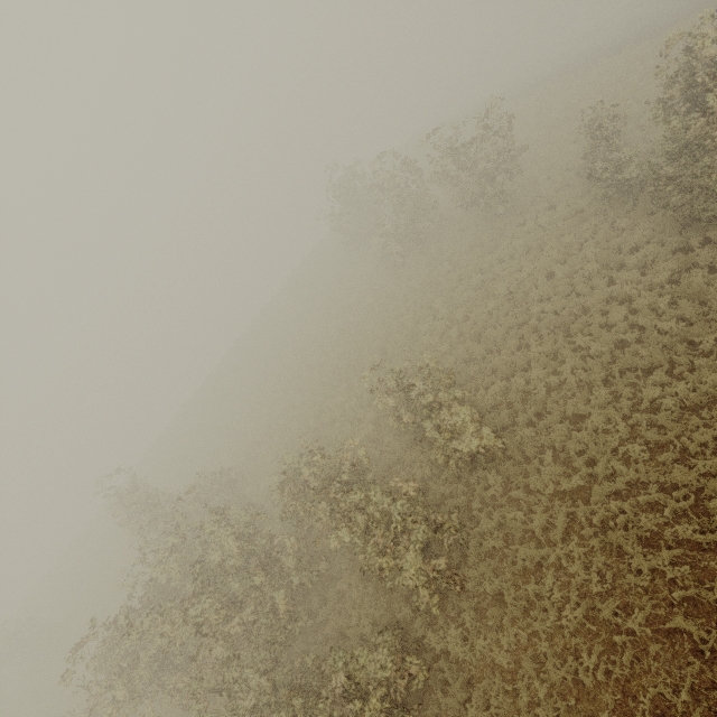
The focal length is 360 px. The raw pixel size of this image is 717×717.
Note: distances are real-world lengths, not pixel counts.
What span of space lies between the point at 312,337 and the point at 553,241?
53.4 ft

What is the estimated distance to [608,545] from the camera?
9.08 metres

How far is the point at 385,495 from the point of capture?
11.0 metres

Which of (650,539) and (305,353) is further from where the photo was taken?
(305,353)

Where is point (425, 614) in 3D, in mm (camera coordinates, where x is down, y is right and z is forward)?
(7710, 2008, 10797)

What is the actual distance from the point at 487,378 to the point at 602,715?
9500 millimetres

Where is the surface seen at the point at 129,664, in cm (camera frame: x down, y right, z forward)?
(954, -713, 1116)

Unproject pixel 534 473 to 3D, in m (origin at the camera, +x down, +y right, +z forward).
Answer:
(3.57, 5.49, 11.15)

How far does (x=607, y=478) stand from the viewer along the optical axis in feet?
32.6

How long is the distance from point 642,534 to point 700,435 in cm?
297

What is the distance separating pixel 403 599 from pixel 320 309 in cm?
2139

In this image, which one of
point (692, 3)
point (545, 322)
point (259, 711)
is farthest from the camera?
point (692, 3)

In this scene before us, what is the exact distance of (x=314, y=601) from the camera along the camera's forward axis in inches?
526

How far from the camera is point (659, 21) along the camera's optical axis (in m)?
21.9

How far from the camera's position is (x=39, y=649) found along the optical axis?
2397 cm

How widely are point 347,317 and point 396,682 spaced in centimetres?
1973

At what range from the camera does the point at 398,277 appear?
24312 millimetres

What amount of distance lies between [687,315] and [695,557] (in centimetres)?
673

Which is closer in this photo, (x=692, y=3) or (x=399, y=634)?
(x=399, y=634)

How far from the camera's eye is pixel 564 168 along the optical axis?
18.9 metres

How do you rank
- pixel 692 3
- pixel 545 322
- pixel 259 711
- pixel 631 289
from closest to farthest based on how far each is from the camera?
pixel 259 711
pixel 631 289
pixel 545 322
pixel 692 3
